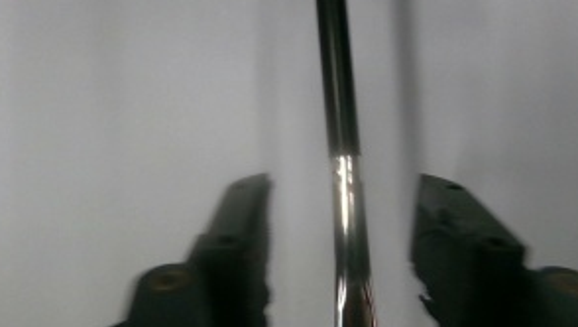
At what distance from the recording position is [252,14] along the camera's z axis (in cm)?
16.8

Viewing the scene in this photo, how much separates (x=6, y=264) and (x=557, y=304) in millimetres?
209

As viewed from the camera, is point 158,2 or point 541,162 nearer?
point 541,162

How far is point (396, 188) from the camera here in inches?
6.32

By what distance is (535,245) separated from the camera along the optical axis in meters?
0.153

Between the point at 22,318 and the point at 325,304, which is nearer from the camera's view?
the point at 325,304

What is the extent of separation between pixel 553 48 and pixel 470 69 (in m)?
0.029

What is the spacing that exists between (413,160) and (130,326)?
0.401 ft

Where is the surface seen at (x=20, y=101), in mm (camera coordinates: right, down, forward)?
(-114, -26, 185)

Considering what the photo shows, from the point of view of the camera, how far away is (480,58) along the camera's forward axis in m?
0.155

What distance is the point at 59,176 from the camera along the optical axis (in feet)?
0.600

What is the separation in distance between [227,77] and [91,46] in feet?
0.193

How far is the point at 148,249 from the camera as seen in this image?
0.581 feet

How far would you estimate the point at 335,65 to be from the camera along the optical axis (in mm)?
94

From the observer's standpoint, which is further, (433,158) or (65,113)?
(65,113)

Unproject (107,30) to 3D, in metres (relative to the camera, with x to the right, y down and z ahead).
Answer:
(-0.073, -0.053, 0.178)

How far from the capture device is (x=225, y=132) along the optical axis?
171 mm

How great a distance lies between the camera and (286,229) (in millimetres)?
168

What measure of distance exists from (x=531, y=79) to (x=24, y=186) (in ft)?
0.681

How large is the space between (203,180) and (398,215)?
0.255 feet

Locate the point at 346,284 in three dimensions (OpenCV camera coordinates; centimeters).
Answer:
(1.3, 2.7, 9.2)
